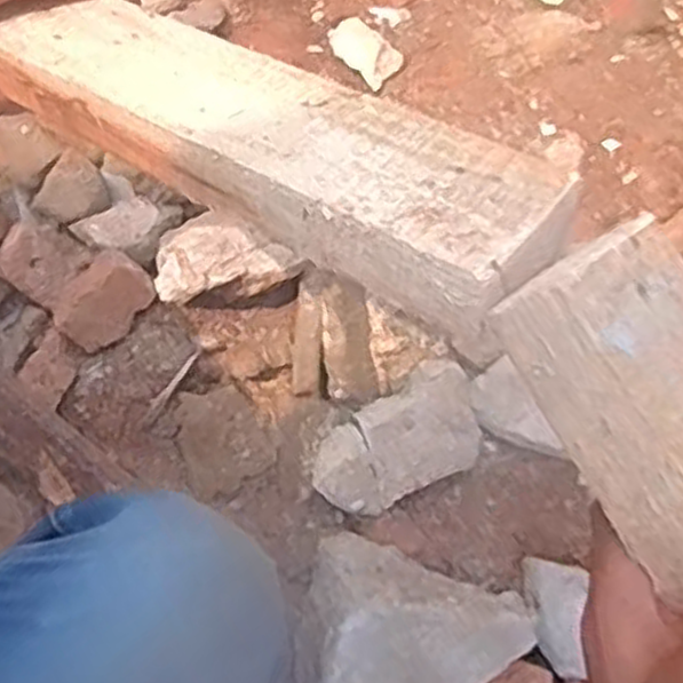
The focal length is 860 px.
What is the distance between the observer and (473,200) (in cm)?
26.2

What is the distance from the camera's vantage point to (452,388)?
2.489 feet

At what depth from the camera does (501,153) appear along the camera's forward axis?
0.276 m

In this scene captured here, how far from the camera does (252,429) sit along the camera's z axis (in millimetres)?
724

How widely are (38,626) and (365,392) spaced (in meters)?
0.424

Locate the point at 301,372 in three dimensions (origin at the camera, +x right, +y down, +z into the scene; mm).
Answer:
(-37, 22, 740)

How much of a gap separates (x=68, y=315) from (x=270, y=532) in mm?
243

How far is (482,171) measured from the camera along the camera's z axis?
0.271 m

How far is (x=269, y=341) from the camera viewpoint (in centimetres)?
75.7

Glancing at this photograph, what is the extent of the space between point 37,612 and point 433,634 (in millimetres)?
330

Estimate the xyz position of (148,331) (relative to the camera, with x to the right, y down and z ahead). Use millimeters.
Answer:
(-168, -10, 731)

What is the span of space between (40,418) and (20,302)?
0.129 meters

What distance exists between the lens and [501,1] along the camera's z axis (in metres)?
0.874

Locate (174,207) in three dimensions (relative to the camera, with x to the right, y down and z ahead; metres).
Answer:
(-0.148, -0.119, 0.736)

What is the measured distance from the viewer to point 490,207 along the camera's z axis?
260mm

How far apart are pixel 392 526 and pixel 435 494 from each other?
0.051 m

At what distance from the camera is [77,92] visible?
11.85 inches
